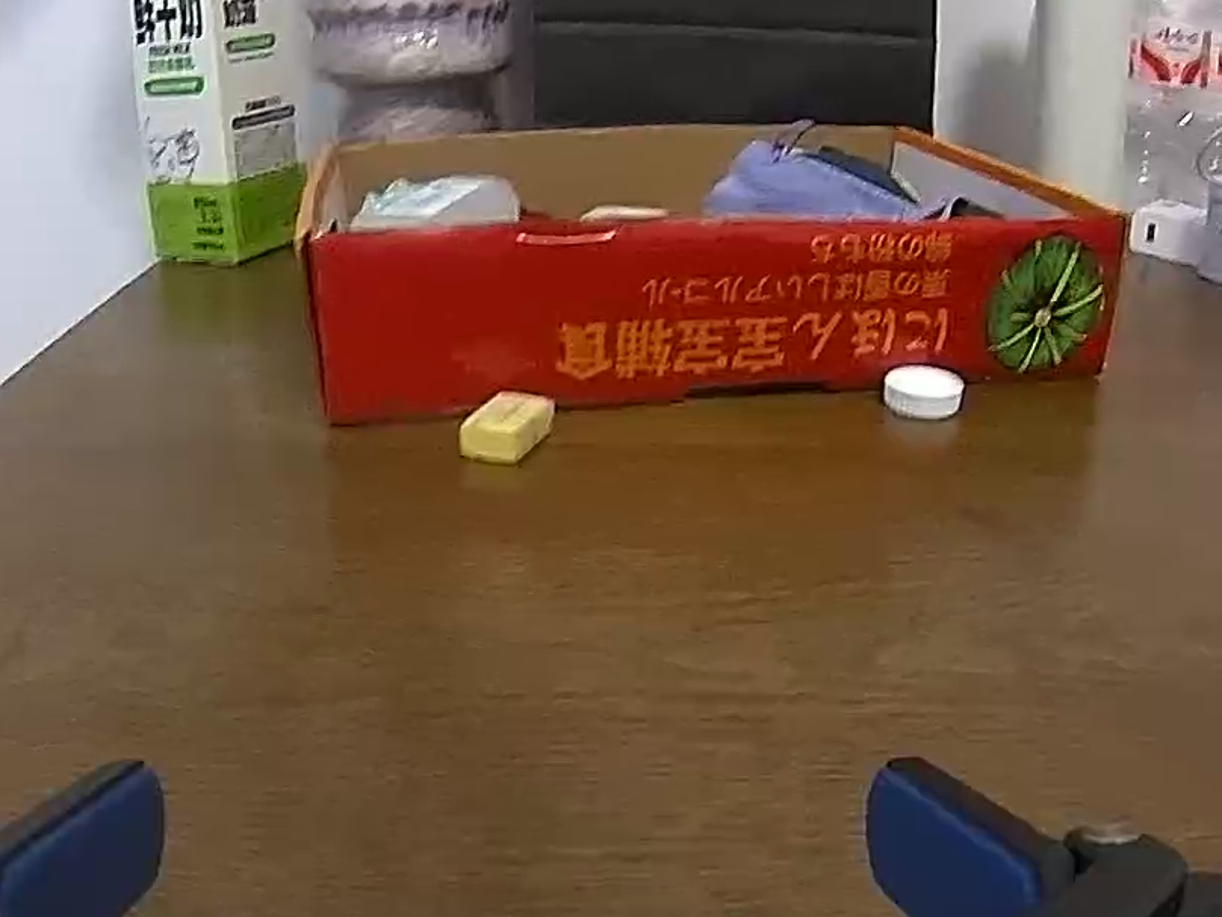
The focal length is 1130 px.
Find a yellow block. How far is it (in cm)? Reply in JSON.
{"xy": [505, 430], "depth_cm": 37.0}
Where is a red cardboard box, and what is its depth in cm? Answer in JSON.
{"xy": [714, 320], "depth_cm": 40.1}
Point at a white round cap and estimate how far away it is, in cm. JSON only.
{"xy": [920, 394], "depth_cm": 39.6}
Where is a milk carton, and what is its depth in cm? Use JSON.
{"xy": [210, 70], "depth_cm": 58.1}
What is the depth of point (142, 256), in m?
0.85
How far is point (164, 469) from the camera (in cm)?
38.1
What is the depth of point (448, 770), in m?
0.24
